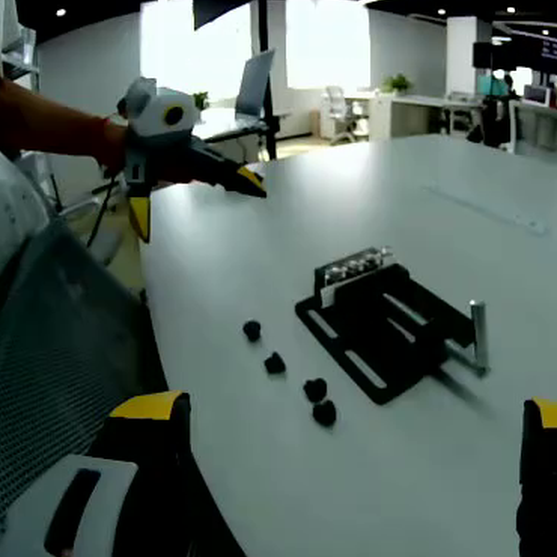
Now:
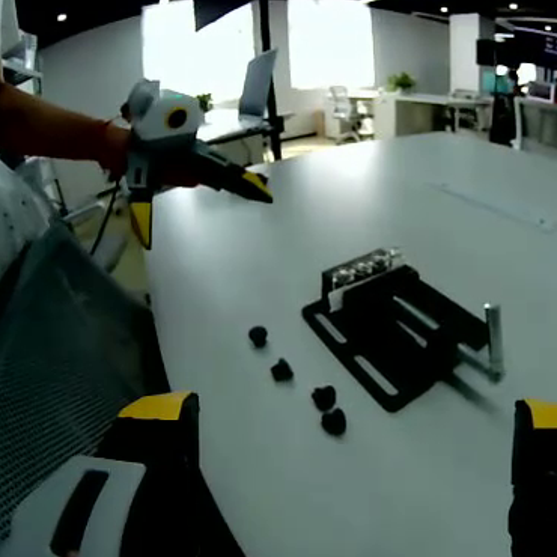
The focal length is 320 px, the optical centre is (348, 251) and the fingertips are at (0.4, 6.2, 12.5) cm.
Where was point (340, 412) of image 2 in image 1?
[331, 404]
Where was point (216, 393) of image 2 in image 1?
[210, 387]
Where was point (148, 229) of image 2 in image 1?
[146, 223]
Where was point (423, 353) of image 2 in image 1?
[412, 348]
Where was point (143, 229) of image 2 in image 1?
[142, 223]
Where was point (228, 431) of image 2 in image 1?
[222, 423]
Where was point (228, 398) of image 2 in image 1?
[222, 391]
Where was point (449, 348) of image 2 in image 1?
[437, 344]
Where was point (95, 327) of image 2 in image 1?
[93, 321]
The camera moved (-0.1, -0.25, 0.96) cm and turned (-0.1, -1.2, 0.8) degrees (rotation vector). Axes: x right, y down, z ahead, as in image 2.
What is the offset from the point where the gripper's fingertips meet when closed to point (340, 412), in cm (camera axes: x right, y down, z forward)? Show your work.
Match in image 1: (331, 404)
Lens distortion: too large to triangulate
Depth ~ 21.7 cm
Right of the camera ~ -0.6 cm
Down from the camera ~ 12.0 cm
Offset = (right, down, depth) - fingertips = (-0.6, 12.0, 21.7) - (0.4, 6.2, 12.5) = (-1.0, 5.8, 9.2) cm
If I closed now, would that point be between the fingertips? no
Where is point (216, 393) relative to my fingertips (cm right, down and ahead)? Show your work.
Match in image 1: (210, 387)
Lens distortion: too large to triangulate
Depth ~ 24.3 cm
Right of the camera ~ -11.6 cm
Down from the camera ~ 12.5 cm
Offset = (right, down, depth) - fingertips = (-11.6, 12.5, 24.3) - (0.4, 6.2, 12.5) = (-12.0, 6.3, 11.8) cm
If I closed now, would that point be between the fingertips? no
